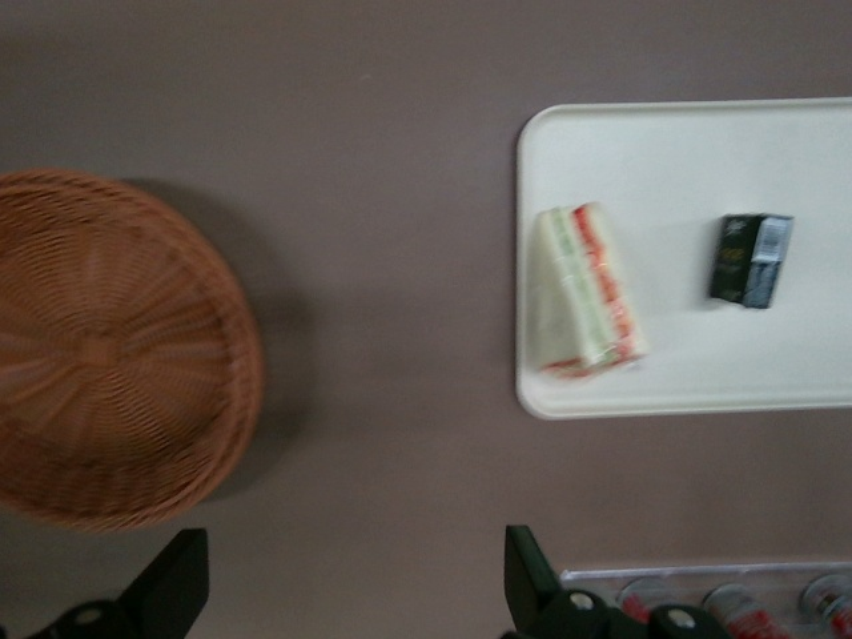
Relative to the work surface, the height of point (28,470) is 3.0 centimetres.
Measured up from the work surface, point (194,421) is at 1.7 centimetres.
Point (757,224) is 4.8 centimetres above the work surface.
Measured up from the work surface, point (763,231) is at 5.3 centimetres.
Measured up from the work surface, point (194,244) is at 5.5 centimetres.
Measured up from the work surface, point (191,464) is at 3.6 centimetres.
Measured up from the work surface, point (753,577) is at 0.0 centimetres.
